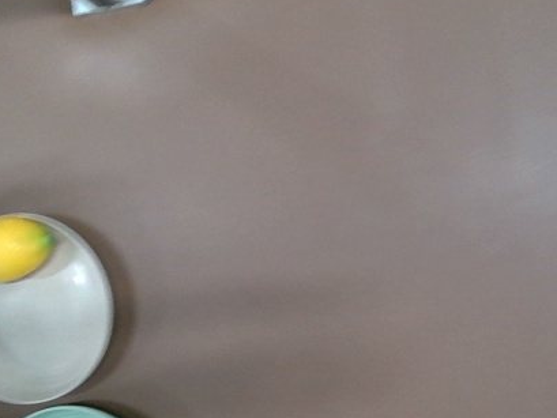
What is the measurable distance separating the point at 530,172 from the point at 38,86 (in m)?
0.52

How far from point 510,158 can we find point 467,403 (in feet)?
0.80

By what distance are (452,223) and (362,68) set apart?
0.18 metres

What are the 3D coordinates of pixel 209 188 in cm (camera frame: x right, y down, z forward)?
(-7.0, -2.0, 56.2)

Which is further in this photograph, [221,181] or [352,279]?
[221,181]

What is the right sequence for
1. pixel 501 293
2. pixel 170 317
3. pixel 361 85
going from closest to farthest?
pixel 501 293 → pixel 361 85 → pixel 170 317

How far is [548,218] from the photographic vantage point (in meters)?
0.48

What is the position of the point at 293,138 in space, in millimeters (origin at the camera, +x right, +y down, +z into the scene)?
(17, -71, 542)

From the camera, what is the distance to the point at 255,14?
557mm

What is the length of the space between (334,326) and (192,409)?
0.18 m

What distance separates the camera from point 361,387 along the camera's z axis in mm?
514

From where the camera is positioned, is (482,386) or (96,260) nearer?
(482,386)

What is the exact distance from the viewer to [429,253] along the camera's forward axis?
1.652 feet

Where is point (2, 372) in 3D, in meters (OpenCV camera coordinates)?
(-0.297, 0.178, 0.593)

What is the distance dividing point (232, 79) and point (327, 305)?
25.1cm

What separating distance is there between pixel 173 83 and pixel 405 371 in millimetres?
379

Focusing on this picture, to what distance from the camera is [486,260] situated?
49.0 cm

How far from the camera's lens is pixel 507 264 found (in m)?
0.48

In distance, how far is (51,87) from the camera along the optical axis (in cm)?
61.0

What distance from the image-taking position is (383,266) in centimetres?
51.4

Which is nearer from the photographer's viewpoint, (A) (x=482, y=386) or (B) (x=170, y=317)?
(A) (x=482, y=386)

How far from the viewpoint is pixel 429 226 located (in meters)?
0.51

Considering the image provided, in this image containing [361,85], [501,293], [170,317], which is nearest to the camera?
[501,293]
